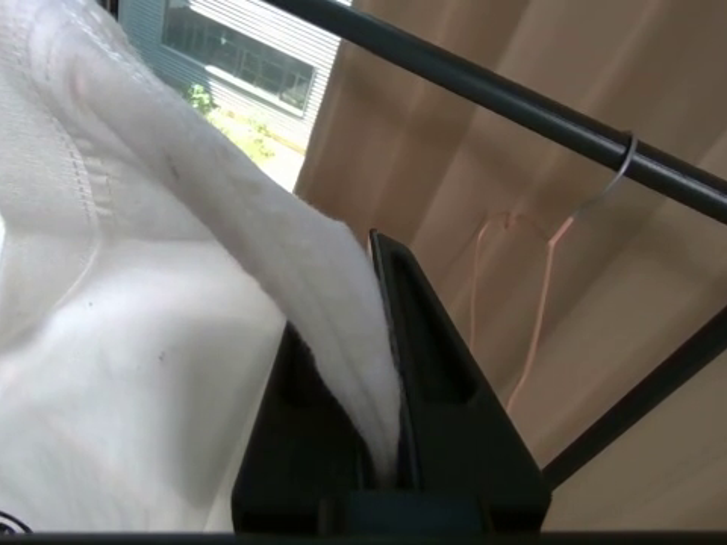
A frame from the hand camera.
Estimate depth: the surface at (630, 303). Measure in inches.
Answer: The camera is 24.4in from the surface at (630, 303).
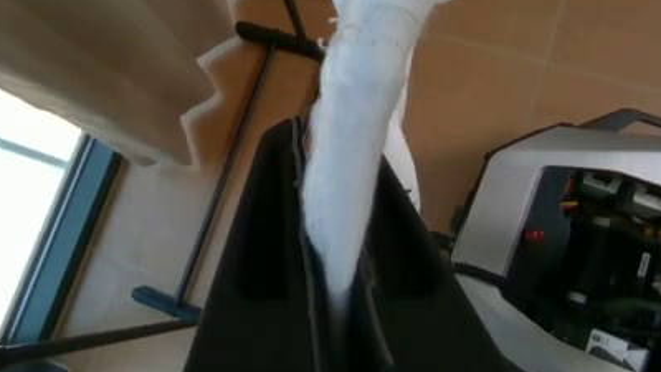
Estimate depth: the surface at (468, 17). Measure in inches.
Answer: The camera is 56.2in from the surface at (468, 17).
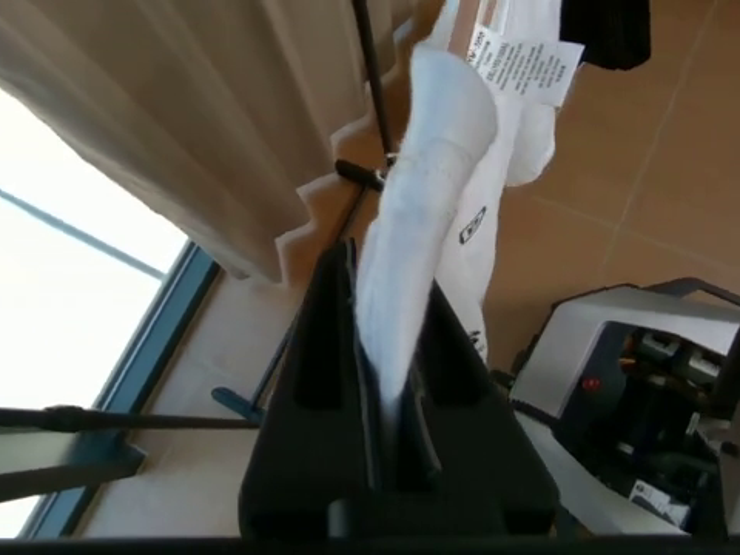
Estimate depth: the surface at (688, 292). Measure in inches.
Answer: The camera is 43.5in from the surface at (688, 292).
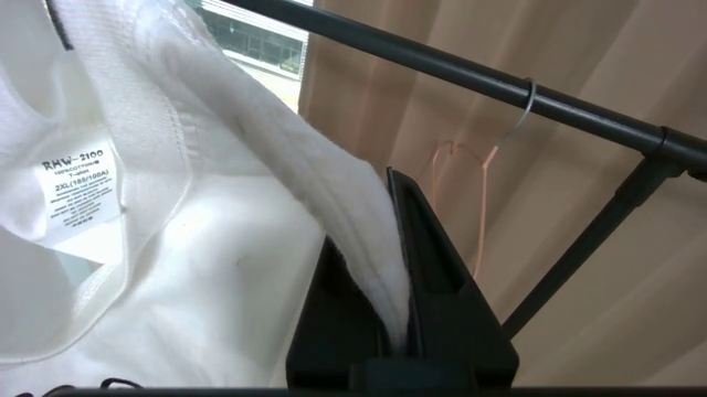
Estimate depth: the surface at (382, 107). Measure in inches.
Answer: The camera is 24.4in from the surface at (382, 107).
